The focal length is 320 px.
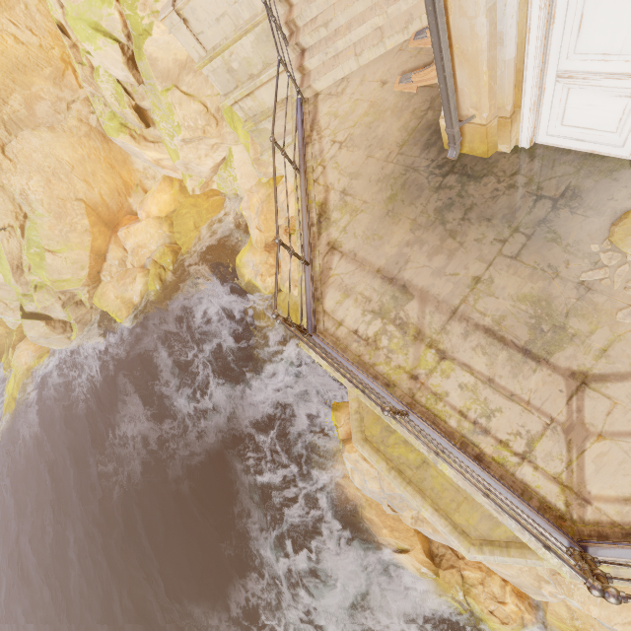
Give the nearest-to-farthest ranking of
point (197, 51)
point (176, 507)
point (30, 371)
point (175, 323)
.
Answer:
point (197, 51) < point (176, 507) < point (175, 323) < point (30, 371)

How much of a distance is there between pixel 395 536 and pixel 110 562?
1703 cm

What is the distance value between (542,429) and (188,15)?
10.8 metres

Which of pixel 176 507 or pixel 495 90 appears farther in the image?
pixel 176 507

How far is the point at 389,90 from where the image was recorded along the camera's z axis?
20.1 ft

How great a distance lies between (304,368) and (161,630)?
1402 cm

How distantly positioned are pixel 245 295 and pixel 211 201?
7.61 meters

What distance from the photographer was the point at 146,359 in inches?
856

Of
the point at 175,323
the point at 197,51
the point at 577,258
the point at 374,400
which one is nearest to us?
the point at 374,400

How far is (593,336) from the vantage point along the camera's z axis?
349 cm

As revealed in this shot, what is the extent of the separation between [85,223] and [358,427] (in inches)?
855

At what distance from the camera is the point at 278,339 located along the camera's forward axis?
15781 mm

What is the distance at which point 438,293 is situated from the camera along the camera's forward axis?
447cm

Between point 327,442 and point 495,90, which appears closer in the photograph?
point 495,90

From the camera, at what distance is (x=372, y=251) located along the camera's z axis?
5203 mm

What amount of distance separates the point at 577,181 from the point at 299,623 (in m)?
16.3

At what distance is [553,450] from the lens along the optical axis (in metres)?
3.36

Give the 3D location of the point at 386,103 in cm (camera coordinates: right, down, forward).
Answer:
(138, -409, 607)

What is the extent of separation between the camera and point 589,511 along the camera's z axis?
3098 millimetres

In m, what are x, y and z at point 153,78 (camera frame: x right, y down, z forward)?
(-7.19, -10.52, 13.99)

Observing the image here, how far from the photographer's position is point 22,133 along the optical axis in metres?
16.8

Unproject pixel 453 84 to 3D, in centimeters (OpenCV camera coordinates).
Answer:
(166, -278, 380)
